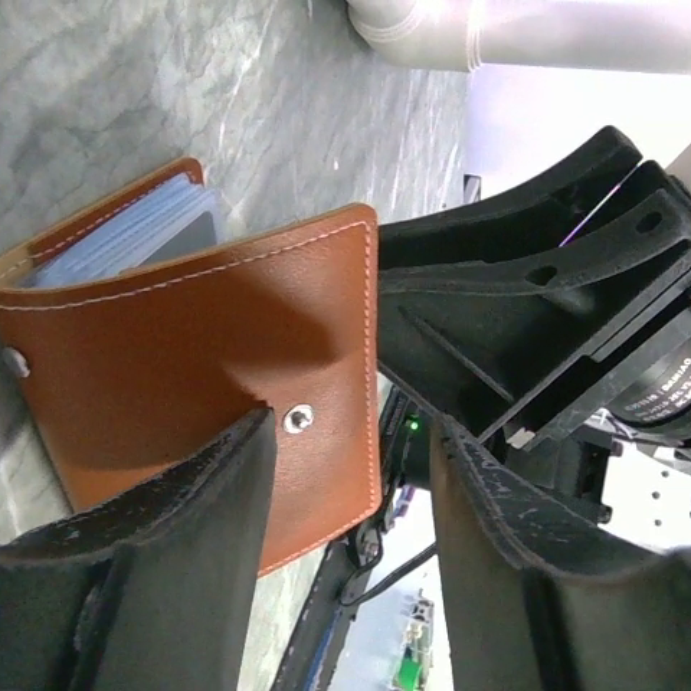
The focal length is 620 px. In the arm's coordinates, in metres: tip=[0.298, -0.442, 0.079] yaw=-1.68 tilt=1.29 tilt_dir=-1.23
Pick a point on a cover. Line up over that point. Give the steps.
Cover: at (187, 347)
Spot straight below the gripper: (129, 380)
Gap right in the picture ≈ -0.018 m, after correcting for the viewing angle (in raw pixels, the point is right of the landing spot)
Gap up in the picture ≈ 0.023 m
Picture right, in the arm's axes = (cos(yaw), sin(yaw)) = (cos(-1.68), sin(-1.68)) = (-0.109, -0.994)
Picture up, in the arm's axes = (-sin(yaw), cos(yaw)) = (0.994, -0.109)
Move = gap right * picture right + gap up * picture up = -0.018 * (-0.109, -0.994) + 0.023 * (0.994, -0.109) = (0.025, 0.015) m
Goal = tip + move = (0.298, -0.442) + (0.025, 0.015) = (0.323, -0.427) m
Distance to move = sqrt(0.025^2 + 0.015^2) = 0.029 m
Already lined up (within 0.02 m)? 0.029 >= 0.02, so no
